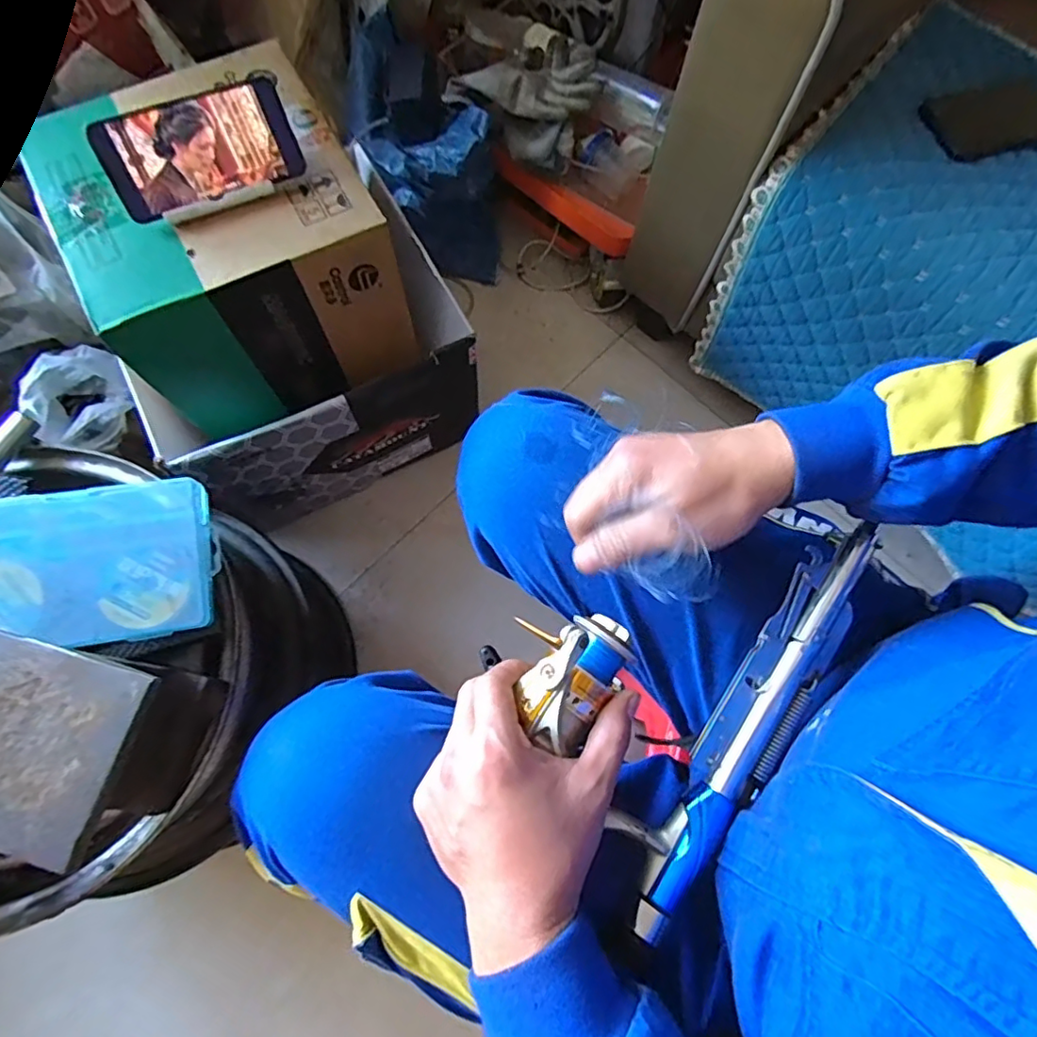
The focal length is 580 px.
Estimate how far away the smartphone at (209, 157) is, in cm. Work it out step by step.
Opposite edges: (110, 181), (290, 124)
Actual span parallel to the image plane: about 16.6 cm
Span in pixels = sqrt((290 - 110)^2 + (181 - 124)^2) = 189 px
Depth = focal length * actual span / span in pixels = 580 * 16.6 / 189 = 50.9 cm
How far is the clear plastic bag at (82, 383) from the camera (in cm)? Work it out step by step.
Opposite edges: (16, 402), (134, 402)
Actual span parallel to the image plane: about 14.0 cm
Span in pixels = 134 - 16 = 118 px
Depth = focal length * actual span / span in pixels = 580 * 14.0 / 118 = 68.8 cm
